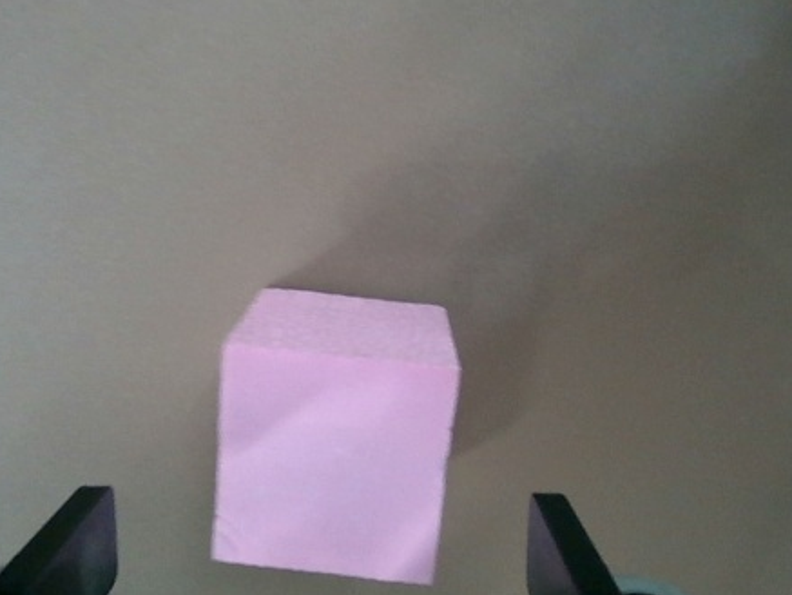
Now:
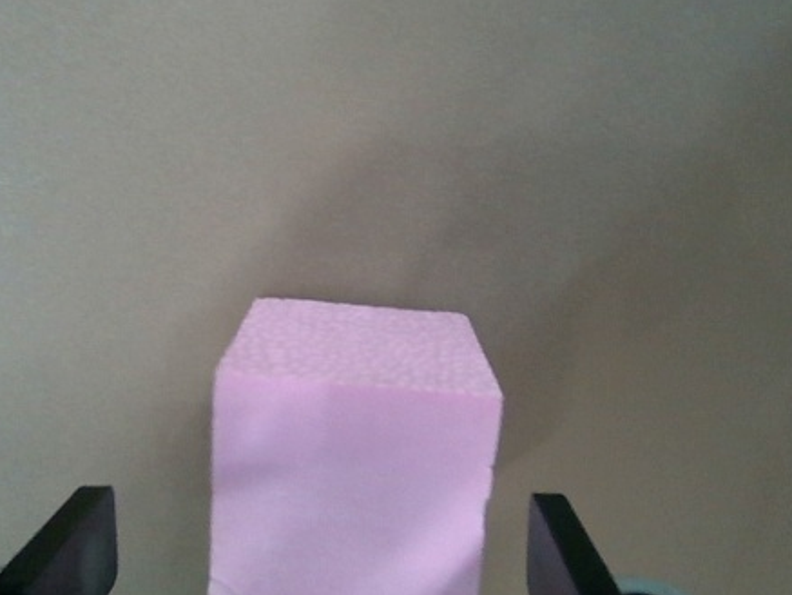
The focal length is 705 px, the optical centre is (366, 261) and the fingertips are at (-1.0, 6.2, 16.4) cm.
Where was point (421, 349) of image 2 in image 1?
[398, 331]
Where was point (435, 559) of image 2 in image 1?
[402, 503]
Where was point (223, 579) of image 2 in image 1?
[227, 517]
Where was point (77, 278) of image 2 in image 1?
[112, 267]
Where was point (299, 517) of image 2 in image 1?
[290, 467]
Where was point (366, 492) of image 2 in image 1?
[345, 446]
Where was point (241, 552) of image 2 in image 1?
[242, 495]
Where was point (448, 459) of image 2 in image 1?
[413, 420]
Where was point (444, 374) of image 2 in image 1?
[414, 351]
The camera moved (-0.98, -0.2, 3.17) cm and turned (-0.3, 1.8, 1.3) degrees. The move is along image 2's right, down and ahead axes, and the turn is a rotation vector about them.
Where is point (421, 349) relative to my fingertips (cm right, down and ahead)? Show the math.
In image 1: (398, 331)
Lens distortion: small
Corrected for the turn = (398, 331) rotated by (0.3, -1.8, -1.3) degrees = (377, 327)
Parallax in x = 377 − 421 = -44 px
Pixels from centre = 377 − 366 = 11 px
Depth = (focal length × move right − pixels from centre × move ahead) ÷ parallax = (705 × (-0.98) − 11 × 3.17) ÷ (-44) = (-690.9 − 34.87) ÷ (-44) = -725.77 ÷ (-44) = 16.5 cm
Right of the camera = (x − centre x) × depth ÷ focal length = (421 − 366) × 16.5 ÷ 705 = 1.3 cm
Down from the camera = (y − centre y) × depth ÷ focal length = (349 − 261) × 16.5 ÷ 705 = 2.1 cm
From the fingertips = (right, down, depth) − fingertips = (1.3, 2.1, 16.5) − (-1.0, 6.2, 16.4) = (2.3, -4.1, 0.1) cm
Between the fingers? no
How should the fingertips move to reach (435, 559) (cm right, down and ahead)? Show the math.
In image 1: (402, 503)
Lens distortion: small
Corrected for the turn = (402, 503) rotated by (0.3, -1.8, -1.3) degrees = (385, 498)
Parallax in y = 498 − 559 = -61 px
Pixels from centre = 498 − 261 = 237 px
Depth = (focal length × move down − pixels from centre × move ahead) ÷ parallax = (705 × (-0.2) − 237 × 3.17) ÷ (-61) = (-141 − 751.29) ÷ (-61) = -892.29 ÷ (-61) = 14.6 cm
Right of the camera = (x − centre x) × depth ÷ focal length = (435 − 366) × 14.6 ÷ 705 = 1.4 cm
Down from the camera = (y − centre y) × depth ÷ focal length = (559 − 261) × 14.6 ÷ 705 = 6.2 cm
From the fingertips = (right, down, depth) − fingertips = (1.4, 6.2, 14.6) − (-1.0, 6.2, 16.4) = (2.4, 0.0, -1.8) cm
Between the fingers? maybe
